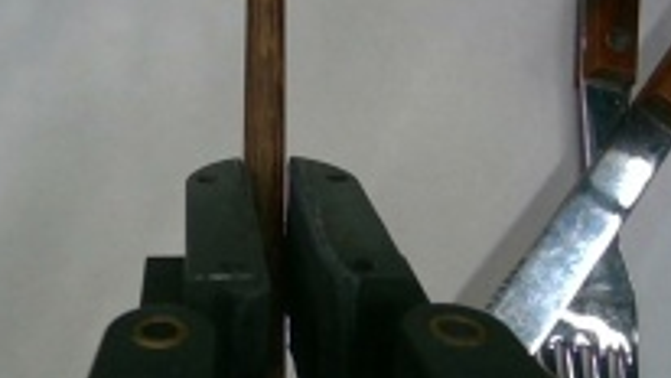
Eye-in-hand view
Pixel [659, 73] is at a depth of 19 cm.
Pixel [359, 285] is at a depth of 8 cm.
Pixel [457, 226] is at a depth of 18 cm.
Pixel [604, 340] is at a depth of 18 cm.
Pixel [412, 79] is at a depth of 19 cm.
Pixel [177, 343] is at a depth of 7 cm.
